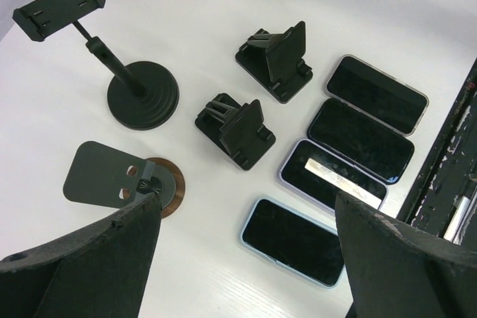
* **width of the dark phone near (341, 130):** 7.0 cm
* **camera-to-dark phone near (341, 130) distance:** 44.5 cm
* **length (the dark phone near (341, 130)):** 15.0 cm
* **nearer to lens (the black folding stand near (143, 90) / the black phone stand near (228, 122)):** The black phone stand
